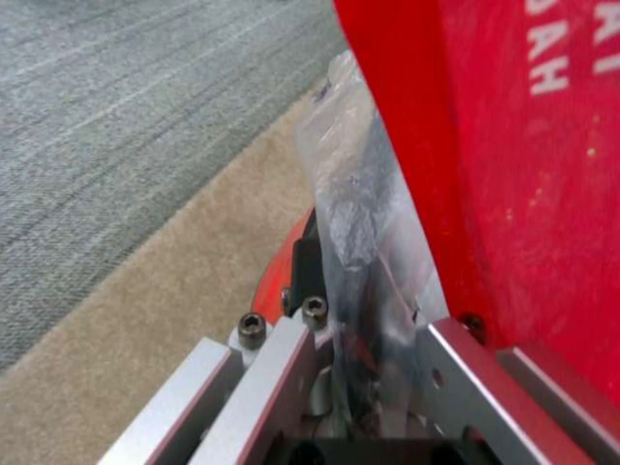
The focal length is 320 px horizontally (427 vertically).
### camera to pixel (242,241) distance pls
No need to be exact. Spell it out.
Seventeen inches

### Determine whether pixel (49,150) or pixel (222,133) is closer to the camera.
Pixel (49,150)

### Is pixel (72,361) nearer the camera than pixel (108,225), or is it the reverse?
Pixel (72,361)

